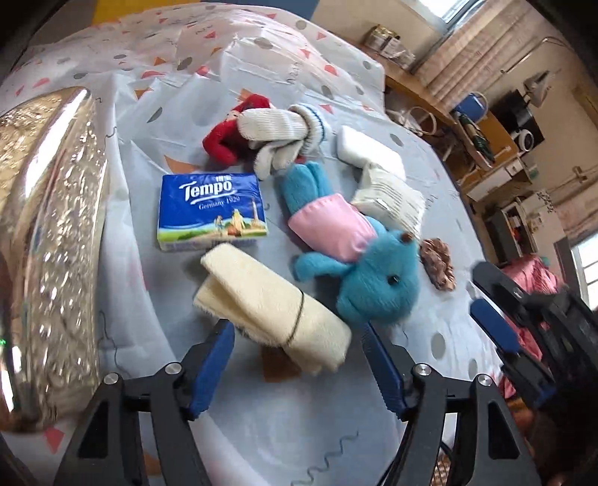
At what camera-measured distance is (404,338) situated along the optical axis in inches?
7.66

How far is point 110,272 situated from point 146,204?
0.062 metres

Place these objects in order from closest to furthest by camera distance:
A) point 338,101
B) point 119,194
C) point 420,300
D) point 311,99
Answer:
point 119,194 < point 420,300 < point 311,99 < point 338,101

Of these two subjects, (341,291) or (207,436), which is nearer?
(207,436)

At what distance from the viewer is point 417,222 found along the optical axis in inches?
8.91

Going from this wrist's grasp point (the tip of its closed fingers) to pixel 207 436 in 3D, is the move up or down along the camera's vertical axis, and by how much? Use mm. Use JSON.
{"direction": "down", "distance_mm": 64}

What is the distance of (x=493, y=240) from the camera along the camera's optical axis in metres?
1.685

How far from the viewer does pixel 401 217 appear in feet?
0.711

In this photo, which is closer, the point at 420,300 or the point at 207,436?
the point at 207,436

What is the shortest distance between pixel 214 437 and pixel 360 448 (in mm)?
122

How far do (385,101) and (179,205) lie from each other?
930mm

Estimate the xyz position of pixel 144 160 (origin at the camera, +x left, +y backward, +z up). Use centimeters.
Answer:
(13.3, -15.2, 8.7)

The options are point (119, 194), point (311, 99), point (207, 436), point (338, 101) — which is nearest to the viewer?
point (207, 436)

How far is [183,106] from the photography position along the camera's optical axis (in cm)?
17.2

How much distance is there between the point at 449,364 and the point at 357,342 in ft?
0.483

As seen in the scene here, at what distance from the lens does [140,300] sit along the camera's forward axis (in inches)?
4.35

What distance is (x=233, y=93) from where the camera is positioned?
8.27 inches

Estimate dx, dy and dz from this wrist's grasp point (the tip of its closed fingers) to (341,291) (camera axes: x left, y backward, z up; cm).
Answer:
(-3.2, -3.1, 1.3)

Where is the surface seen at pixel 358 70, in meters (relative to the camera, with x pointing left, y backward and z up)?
(-0.167, -0.450, 0.519)

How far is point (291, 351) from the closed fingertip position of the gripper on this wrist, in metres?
0.021

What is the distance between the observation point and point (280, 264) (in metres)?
0.176

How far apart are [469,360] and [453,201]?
288mm

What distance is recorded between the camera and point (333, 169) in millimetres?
242

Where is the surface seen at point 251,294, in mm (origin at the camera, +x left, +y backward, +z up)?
(26, -129, -19)

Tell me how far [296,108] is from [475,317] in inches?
9.76

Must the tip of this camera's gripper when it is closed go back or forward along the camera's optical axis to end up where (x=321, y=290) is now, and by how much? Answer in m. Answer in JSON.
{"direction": "forward", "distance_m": 0.050}

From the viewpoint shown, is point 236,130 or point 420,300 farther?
point 420,300
